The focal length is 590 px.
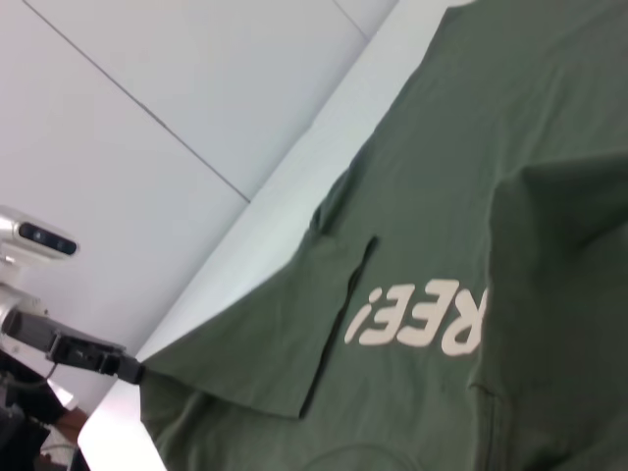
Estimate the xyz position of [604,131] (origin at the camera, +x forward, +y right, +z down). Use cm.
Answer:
(39.0, 18.5, -6.8)

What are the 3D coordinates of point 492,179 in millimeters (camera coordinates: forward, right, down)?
(459, 133, -45)

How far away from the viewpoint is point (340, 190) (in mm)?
648

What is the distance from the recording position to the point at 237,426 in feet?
1.62

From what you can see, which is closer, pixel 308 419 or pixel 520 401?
pixel 520 401

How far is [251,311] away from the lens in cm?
58.2

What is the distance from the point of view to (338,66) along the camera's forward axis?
1.09 metres

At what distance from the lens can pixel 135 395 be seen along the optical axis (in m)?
0.76

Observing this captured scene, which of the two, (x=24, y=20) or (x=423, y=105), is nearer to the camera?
(x=423, y=105)

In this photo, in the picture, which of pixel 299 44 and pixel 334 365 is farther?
pixel 299 44

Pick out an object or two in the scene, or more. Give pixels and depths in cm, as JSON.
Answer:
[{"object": "pale grey wall", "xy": [177, 88], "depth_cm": 95.1}]

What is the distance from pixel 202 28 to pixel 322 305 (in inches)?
24.63

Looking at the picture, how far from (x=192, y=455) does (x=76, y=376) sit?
452 mm

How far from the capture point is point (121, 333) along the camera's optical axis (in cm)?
90.8

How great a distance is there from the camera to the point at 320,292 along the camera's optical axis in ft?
1.79

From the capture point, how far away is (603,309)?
0.965 feet

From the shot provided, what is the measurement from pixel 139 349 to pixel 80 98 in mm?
386

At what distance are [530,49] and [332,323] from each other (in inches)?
12.46
